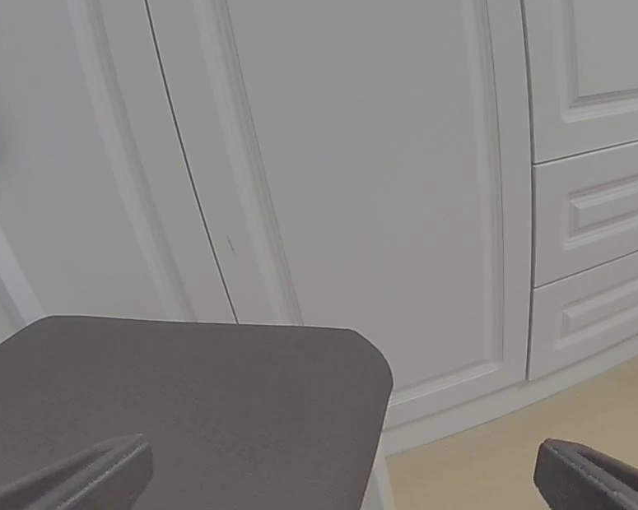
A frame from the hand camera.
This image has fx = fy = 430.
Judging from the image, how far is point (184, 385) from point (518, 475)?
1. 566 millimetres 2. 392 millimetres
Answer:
1.
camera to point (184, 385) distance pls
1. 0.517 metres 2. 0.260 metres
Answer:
2.
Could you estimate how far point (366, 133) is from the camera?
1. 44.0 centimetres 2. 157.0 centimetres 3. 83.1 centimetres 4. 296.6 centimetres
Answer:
1.
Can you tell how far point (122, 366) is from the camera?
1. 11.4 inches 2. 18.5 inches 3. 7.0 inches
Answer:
1.
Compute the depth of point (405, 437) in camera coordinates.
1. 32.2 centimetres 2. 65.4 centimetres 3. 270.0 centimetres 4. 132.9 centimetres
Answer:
2.
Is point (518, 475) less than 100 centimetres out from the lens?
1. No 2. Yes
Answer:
2.
